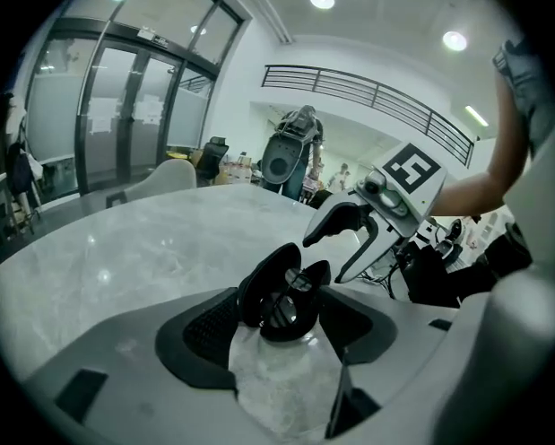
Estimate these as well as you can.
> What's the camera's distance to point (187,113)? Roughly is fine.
approx. 2.1 m
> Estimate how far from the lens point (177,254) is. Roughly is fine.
approx. 0.2 m
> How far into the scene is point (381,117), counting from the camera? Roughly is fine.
approx. 2.0 m
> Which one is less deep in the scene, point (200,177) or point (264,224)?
point (264,224)
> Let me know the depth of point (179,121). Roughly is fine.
approx. 2.0 m
